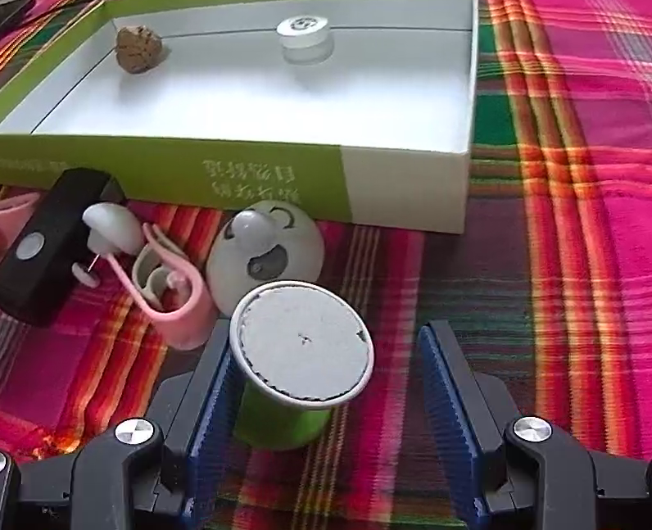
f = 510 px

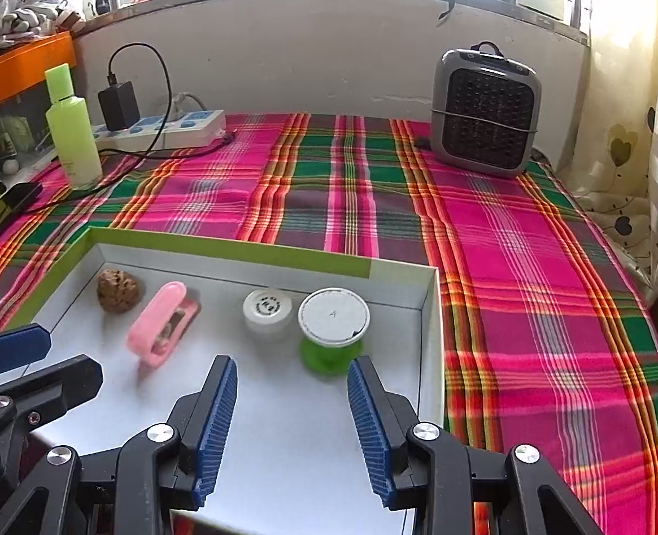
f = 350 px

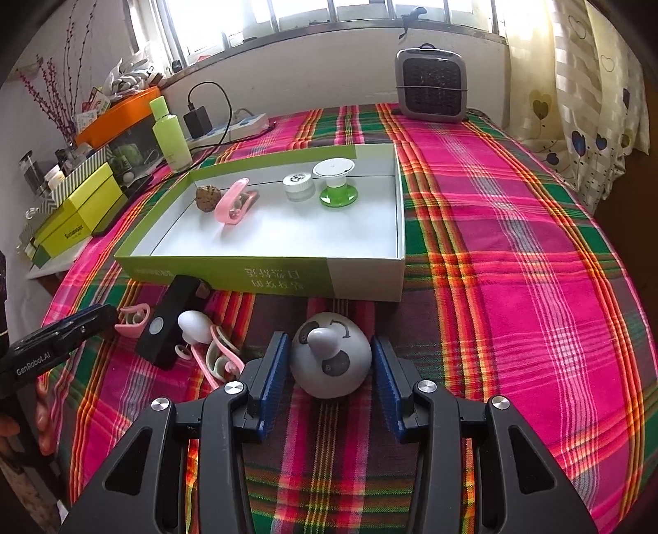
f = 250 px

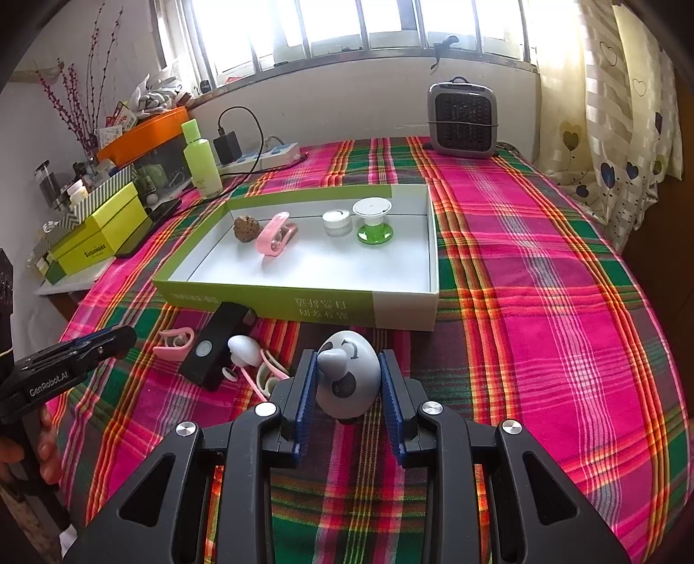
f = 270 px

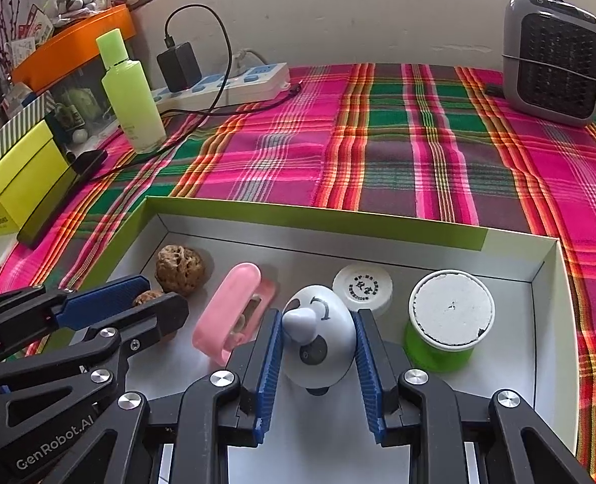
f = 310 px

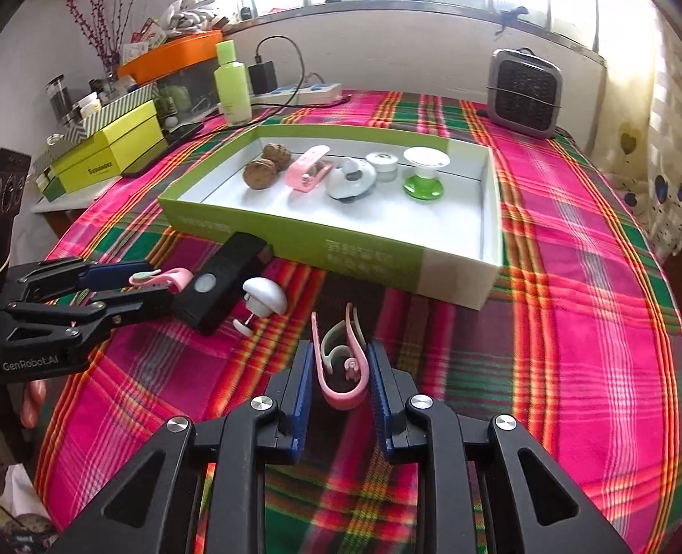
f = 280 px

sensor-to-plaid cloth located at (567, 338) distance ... 12.0 cm
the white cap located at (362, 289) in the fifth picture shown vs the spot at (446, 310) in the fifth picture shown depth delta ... 2.9 cm
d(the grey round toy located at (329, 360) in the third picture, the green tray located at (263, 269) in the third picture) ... 6.2 cm
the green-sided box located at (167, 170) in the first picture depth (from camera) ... 17.6 cm
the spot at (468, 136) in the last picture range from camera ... 29.7 cm
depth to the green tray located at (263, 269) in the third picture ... 13.7 cm
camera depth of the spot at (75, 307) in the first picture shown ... 17.2 cm
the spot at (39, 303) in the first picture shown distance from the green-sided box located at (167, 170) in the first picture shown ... 6.8 cm
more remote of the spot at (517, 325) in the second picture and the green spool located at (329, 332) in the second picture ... the spot at (517, 325) in the second picture
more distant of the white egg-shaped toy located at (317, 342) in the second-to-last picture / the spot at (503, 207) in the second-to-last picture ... the spot at (503, 207) in the second-to-last picture
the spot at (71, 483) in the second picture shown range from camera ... 4.8 cm
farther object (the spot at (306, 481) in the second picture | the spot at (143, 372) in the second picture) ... the spot at (143, 372) in the second picture
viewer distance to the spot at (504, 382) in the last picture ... 11.2 cm
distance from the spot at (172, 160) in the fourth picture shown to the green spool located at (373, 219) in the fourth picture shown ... 64.6 cm
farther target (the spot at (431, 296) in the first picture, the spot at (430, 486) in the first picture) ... the spot at (431, 296) in the first picture
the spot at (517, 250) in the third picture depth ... 14.7 cm
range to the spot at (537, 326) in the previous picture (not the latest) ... 11.1 cm
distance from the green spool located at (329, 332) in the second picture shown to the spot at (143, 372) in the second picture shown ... 10.8 cm
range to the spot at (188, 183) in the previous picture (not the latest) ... 25.4 cm
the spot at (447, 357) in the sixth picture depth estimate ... 12.6 cm
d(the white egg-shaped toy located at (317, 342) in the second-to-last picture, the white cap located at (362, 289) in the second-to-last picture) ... 3.3 cm
